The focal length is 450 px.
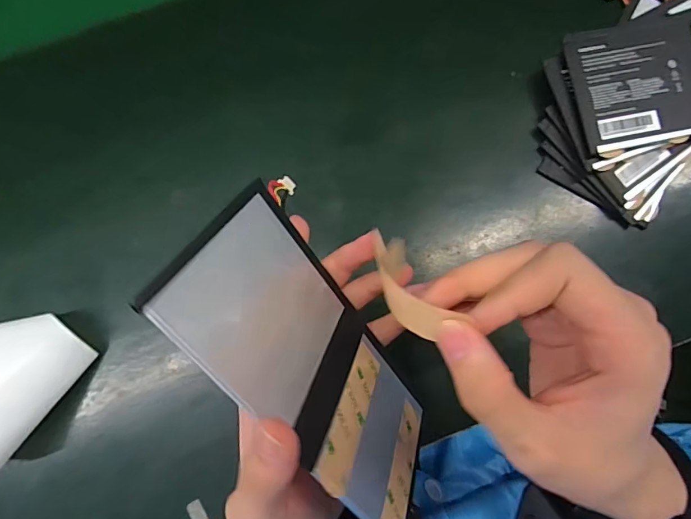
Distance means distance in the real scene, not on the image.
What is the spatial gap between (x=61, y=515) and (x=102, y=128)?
28.3 cm

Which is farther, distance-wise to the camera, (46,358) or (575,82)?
(46,358)

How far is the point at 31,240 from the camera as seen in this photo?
372 mm

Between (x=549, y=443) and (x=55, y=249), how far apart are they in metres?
0.366

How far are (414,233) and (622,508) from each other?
20.9 cm

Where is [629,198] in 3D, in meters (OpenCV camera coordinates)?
(0.208, -0.044, 0.299)

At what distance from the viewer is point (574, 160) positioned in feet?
1.004

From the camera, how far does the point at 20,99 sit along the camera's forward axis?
387 millimetres

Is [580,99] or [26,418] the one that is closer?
[580,99]

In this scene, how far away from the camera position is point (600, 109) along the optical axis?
0.295 m

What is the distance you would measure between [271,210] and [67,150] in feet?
0.808

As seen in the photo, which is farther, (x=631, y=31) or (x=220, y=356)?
(x=631, y=31)

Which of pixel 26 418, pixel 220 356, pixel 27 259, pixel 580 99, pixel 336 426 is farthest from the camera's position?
pixel 27 259

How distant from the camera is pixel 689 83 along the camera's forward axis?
0.290 metres

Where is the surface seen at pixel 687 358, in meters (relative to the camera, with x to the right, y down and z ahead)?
(0.649, 0.186, 0.754)

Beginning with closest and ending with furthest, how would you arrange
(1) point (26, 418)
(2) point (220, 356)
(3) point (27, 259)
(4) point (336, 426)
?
1. (2) point (220, 356)
2. (4) point (336, 426)
3. (1) point (26, 418)
4. (3) point (27, 259)

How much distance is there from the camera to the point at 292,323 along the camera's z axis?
20.8 cm

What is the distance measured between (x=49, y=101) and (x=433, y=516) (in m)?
0.432

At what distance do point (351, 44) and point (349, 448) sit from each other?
11.79 inches

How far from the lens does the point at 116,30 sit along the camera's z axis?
0.381m

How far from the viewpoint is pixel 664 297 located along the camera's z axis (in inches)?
11.84

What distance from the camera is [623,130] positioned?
0.292m

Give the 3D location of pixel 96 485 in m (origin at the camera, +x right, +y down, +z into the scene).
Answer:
(-0.171, 0.161, 0.341)
